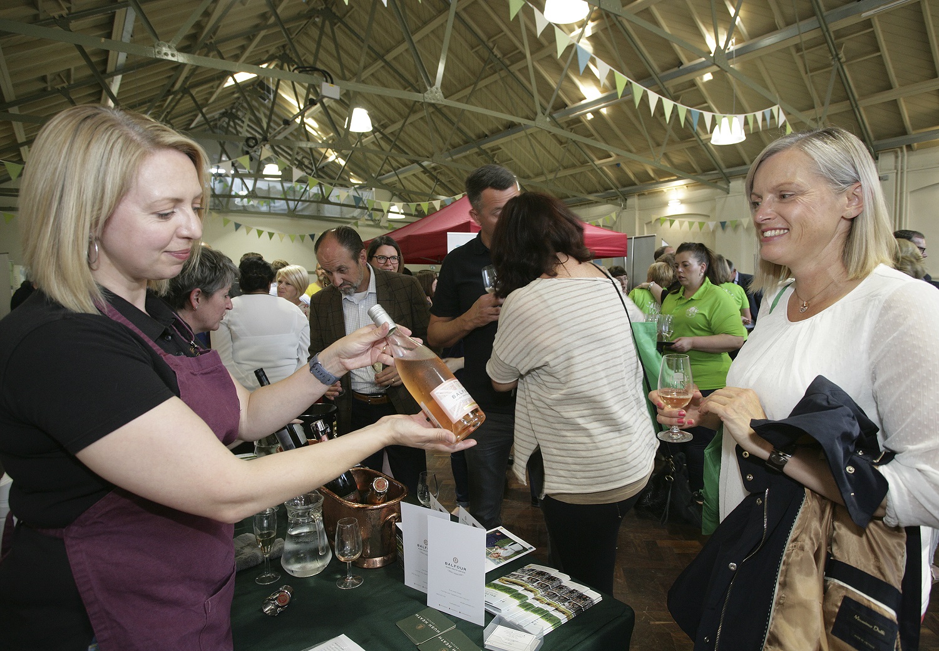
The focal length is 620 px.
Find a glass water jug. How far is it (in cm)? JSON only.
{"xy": [305, 536], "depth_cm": 120.6}
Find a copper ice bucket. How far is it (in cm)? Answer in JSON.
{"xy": [368, 517], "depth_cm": 122.1}
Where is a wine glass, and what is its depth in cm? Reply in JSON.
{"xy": [675, 391], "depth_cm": 127.5}
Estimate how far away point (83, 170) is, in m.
0.810
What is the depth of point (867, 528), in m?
0.951
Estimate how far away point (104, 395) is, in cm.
75.5
